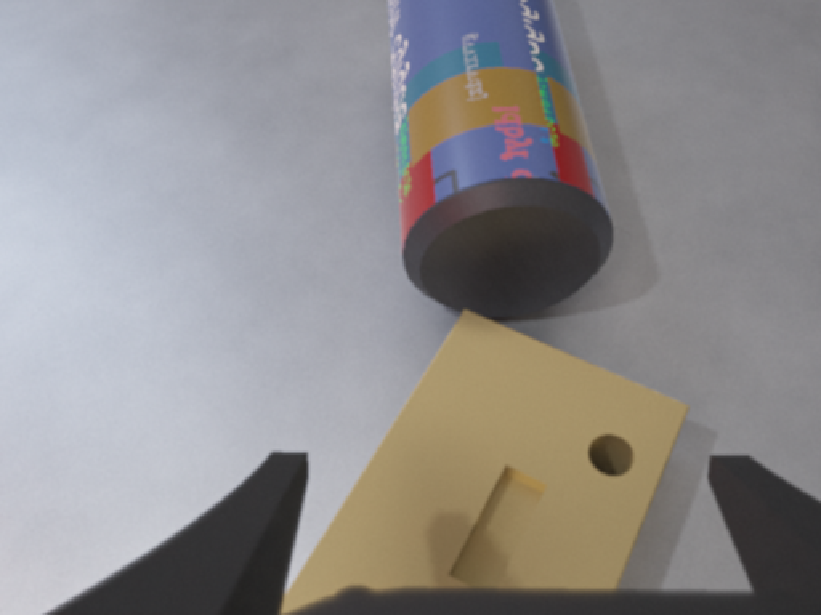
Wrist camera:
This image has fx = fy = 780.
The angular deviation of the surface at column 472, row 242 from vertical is 0 degrees.
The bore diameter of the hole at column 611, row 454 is 0.4 inches.
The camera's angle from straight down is 35 degrees.
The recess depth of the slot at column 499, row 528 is 0.2 inches.
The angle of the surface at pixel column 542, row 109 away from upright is 67 degrees.
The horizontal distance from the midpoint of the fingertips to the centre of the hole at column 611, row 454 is 1.3 inches.
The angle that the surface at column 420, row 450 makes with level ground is 0 degrees.
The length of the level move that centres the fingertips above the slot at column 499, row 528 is 0.2 inches.
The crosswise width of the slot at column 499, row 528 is 0.4 inches.
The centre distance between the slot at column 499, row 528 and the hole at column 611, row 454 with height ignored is 1.2 inches.
